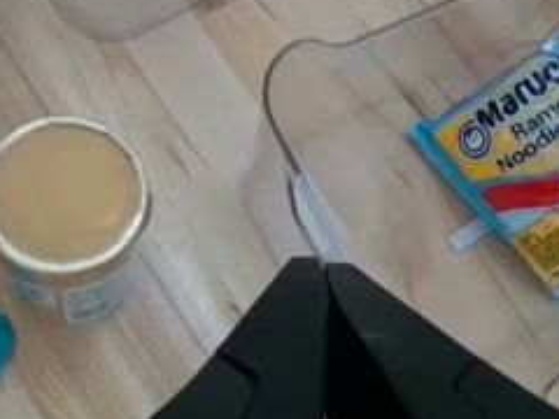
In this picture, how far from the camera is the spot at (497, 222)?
40 centimeters.
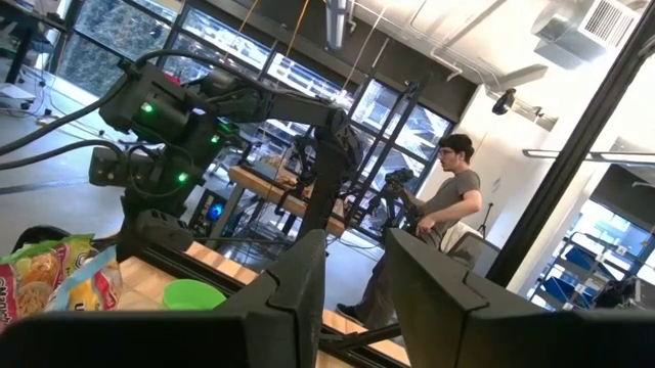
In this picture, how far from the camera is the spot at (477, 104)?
442 centimeters.
